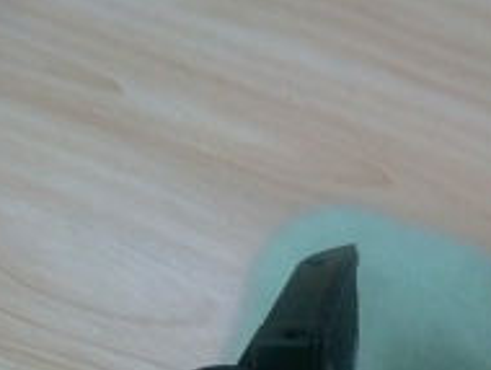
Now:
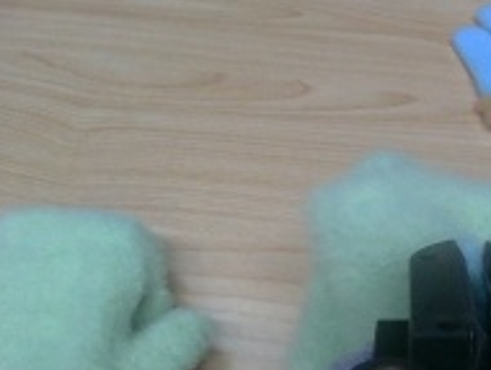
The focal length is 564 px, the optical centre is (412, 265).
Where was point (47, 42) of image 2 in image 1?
out of view
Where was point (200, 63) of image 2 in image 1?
[189, 267]
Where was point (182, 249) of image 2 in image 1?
out of view
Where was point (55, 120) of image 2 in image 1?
out of view
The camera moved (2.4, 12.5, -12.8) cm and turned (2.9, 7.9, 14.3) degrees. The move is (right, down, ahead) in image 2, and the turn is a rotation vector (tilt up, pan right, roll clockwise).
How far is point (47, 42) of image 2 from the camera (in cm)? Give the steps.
Match in image 1: out of view, so can't triangulate
Depth ≈ 27.6 cm
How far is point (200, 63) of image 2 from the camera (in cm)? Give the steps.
Match in image 1: (189, 267)
Lens distortion: small
With the camera's turn undone = (189, 267) rotated by (-2.9, -7.9, -14.3) degrees = (105, 366)
Parallax in y = 366 - 63 = 303 px
Pixels from centre = 366 - 265 = 101 px
Depth = (focal length * move down - pixels from centre * move ahead) / parallax = (564 * 12.5 - 101 * (-12.8)) / 303 = (7050 - (-1292.8)) / 303 = 8342.8 / 303 = 27.5 cm
